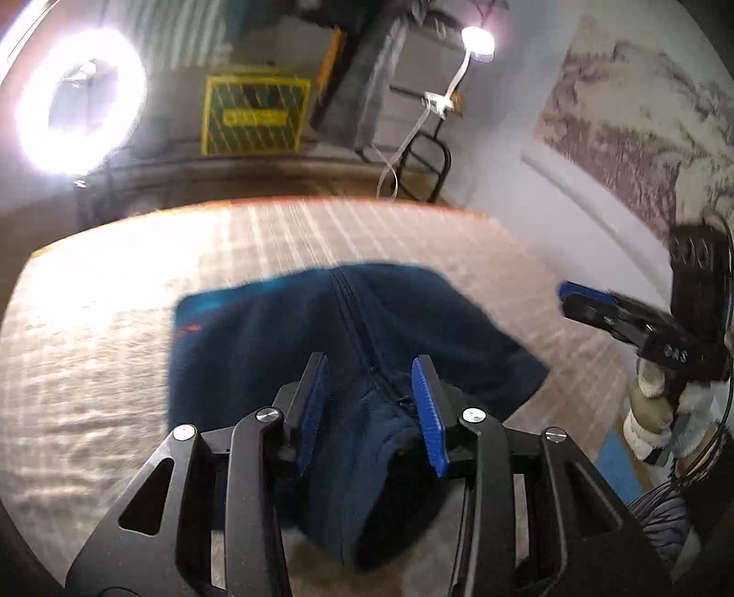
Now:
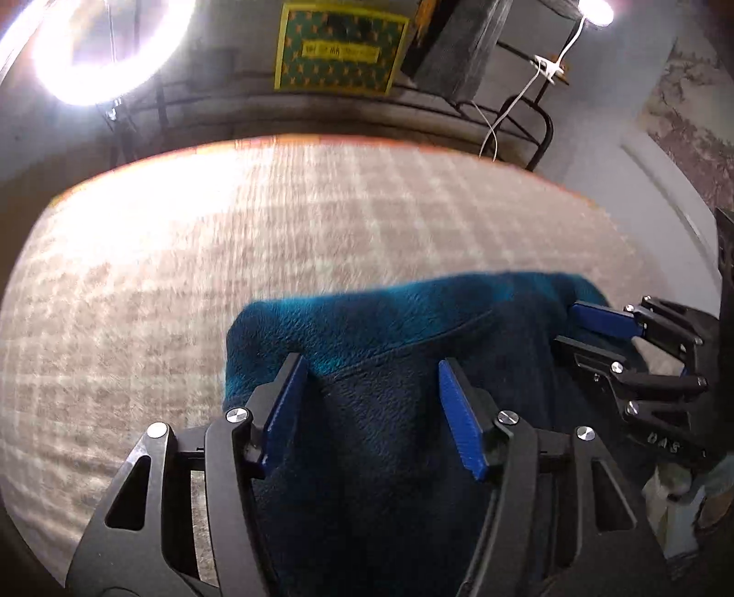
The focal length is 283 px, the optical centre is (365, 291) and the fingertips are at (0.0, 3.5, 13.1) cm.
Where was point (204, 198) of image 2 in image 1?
[168, 254]
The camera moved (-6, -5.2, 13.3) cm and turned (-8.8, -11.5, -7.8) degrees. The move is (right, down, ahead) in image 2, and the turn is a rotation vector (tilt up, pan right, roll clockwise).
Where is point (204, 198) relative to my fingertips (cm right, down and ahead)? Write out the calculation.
Same point in image 1: (168, 254)
Lens distortion: too large to triangulate
Depth by eye ~ 24.2 cm
Right of the camera ~ -16.3 cm
Down from the camera ~ -9.4 cm
Offset = (right, down, depth) - fingertips = (-16.3, -9.4, 24.2) - (0.0, 3.5, 13.1) = (-16.3, -12.9, 11.1) cm
If I closed now, would that point be between the fingertips? no
